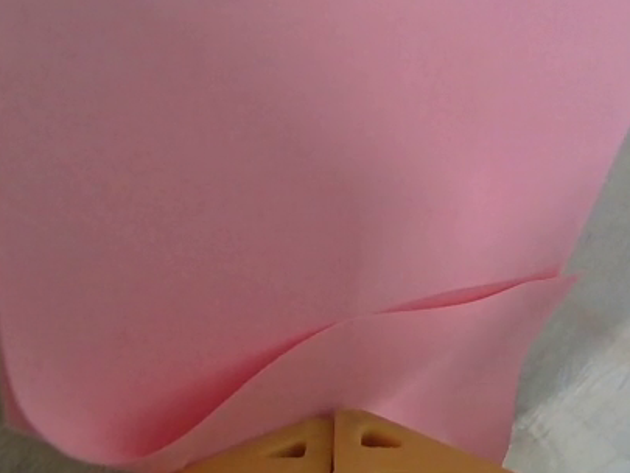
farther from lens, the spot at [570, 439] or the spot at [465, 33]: the spot at [570, 439]
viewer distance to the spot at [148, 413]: 6.9 centimeters
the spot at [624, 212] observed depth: 12.8 centimeters
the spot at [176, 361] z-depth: 6.7 centimeters
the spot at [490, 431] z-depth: 13.3 centimeters
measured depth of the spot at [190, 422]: 7.4 centimeters
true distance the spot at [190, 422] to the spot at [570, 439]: 16.1 centimeters
